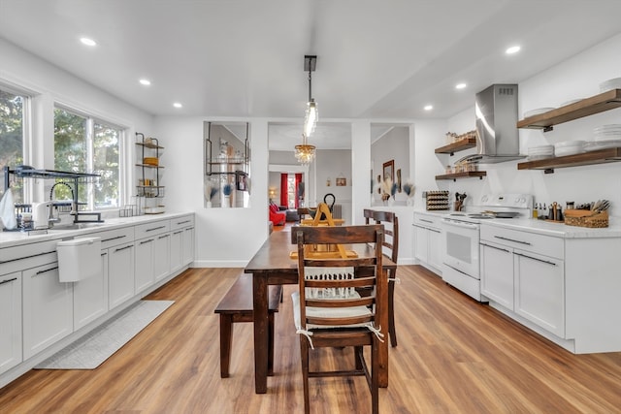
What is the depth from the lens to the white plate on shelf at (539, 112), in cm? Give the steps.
Edge pixels: (523, 115), (554, 107)
Physical span parallel to the image plane ≈ 31.2 cm
Span in the image = √((554 − 523)² + (115 − 107)²) = 32 px
Focal length ≈ 300 px
Distance = focal length × physical span / span in the image = 300 × 31.2 / 32 = 292.5 cm
